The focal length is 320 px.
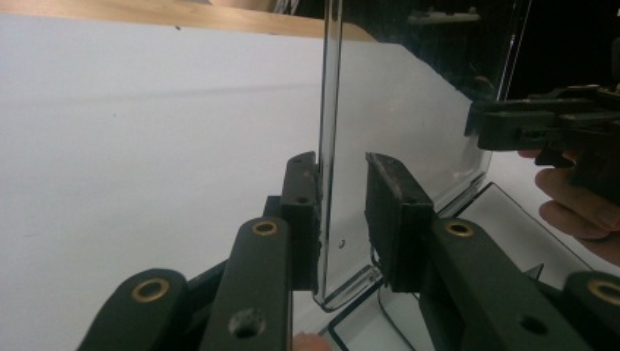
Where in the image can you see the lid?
[331, 88]

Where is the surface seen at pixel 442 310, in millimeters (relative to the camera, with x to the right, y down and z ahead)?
(29, 30, 69)

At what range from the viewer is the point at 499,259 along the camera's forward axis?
0.060 metres

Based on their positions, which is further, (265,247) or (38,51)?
(38,51)

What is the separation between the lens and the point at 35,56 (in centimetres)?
19.2

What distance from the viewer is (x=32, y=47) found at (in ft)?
0.642

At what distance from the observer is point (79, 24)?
232 mm

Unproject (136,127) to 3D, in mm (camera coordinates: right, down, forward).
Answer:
(-102, -28, 186)

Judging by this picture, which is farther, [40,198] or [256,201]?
[256,201]

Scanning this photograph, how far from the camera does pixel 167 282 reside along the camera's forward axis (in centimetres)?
6.0

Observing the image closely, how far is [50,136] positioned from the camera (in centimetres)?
15.9

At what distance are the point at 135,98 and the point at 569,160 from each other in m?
0.295

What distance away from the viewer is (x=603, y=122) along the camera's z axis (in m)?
0.191

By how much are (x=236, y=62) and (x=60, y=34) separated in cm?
12.5

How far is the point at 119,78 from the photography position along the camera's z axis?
209 mm

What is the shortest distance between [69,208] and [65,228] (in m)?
0.011

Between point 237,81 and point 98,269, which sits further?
point 237,81

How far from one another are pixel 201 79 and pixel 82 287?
0.170 metres
